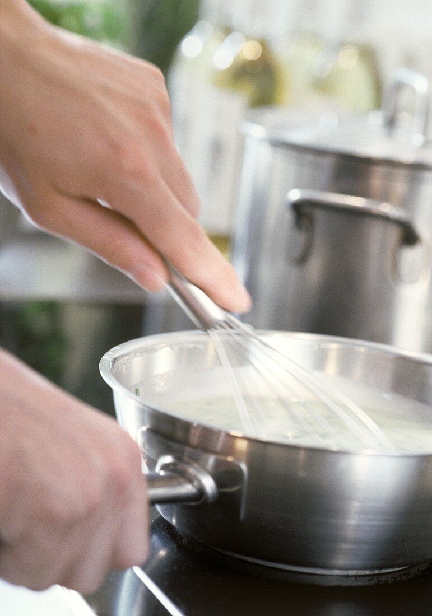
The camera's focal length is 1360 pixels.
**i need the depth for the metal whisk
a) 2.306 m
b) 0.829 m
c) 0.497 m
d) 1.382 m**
b

